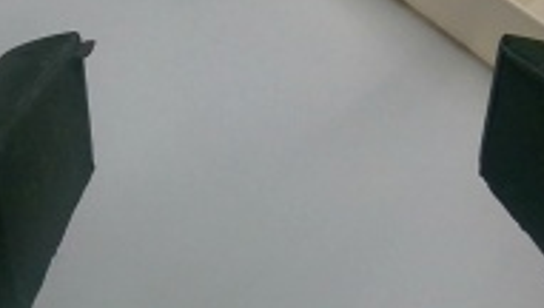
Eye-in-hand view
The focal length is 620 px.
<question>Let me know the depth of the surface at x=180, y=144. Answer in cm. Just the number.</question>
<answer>29.3</answer>
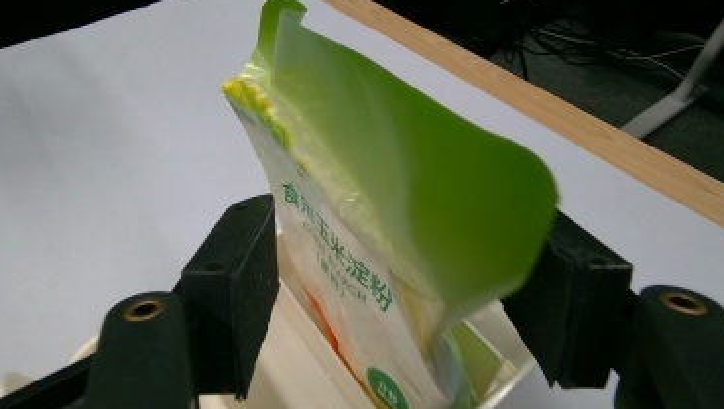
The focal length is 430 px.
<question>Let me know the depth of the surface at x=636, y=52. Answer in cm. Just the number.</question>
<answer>171.7</answer>
